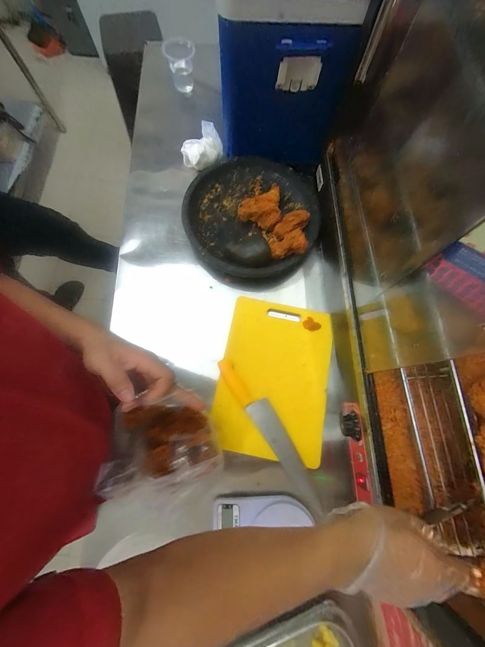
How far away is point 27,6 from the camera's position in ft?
5.337

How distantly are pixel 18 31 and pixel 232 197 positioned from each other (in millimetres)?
2342

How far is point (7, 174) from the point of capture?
4.769 feet

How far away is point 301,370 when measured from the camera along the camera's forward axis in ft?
1.986

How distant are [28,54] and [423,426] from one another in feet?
9.520

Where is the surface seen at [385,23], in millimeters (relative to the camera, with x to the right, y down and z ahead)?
(232, -487, 417)

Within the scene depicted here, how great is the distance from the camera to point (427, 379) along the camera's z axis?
1.494 ft

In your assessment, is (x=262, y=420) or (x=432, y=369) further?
(x=262, y=420)

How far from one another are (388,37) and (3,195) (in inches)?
39.84

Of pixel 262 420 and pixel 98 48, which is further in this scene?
pixel 98 48

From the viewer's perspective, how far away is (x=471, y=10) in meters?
0.437

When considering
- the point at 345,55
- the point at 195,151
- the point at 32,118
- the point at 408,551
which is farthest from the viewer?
the point at 32,118

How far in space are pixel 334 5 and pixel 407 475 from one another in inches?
31.05

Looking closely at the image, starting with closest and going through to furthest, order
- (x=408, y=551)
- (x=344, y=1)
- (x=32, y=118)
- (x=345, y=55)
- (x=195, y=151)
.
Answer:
(x=408, y=551)
(x=344, y=1)
(x=345, y=55)
(x=195, y=151)
(x=32, y=118)

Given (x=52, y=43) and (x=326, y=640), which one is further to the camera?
(x=52, y=43)

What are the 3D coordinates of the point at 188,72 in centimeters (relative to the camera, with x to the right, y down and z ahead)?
(-15.9, -74.5, 76.1)

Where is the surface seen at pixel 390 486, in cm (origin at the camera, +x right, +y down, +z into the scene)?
(24.6, 27.0, 42.6)

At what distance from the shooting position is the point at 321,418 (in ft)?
1.846

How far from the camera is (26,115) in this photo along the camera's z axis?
1428mm

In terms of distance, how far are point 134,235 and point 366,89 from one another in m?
0.618

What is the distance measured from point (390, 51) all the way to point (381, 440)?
0.680 m

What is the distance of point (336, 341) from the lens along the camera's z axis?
0.649 metres

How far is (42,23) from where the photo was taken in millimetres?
1674
